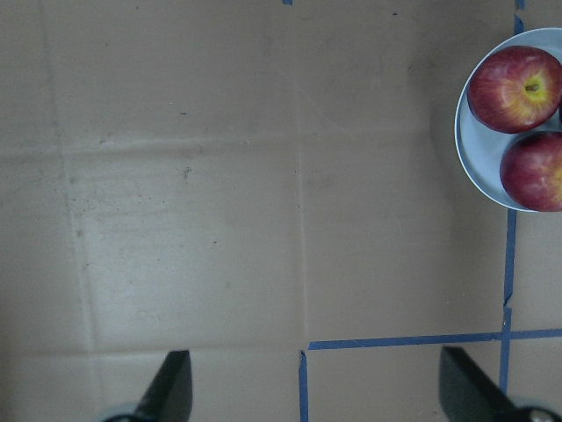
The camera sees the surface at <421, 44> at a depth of 41.7cm.
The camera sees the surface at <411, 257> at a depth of 45.8cm.
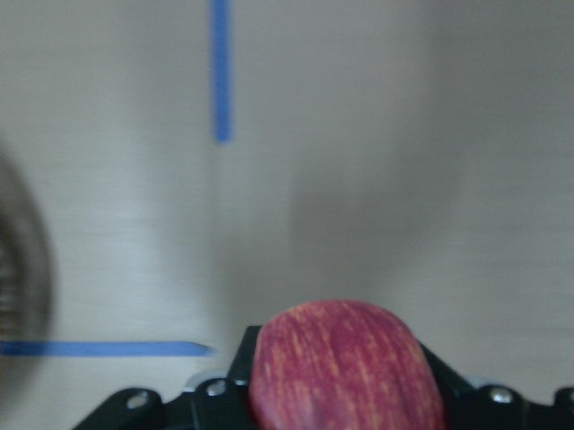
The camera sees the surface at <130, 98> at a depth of 23.3cm.
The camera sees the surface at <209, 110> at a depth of 23.3cm.
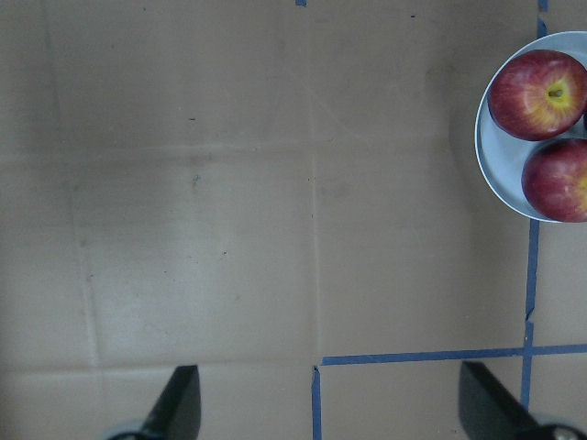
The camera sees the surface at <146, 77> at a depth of 42.0cm.
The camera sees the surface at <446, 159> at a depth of 43.8cm.
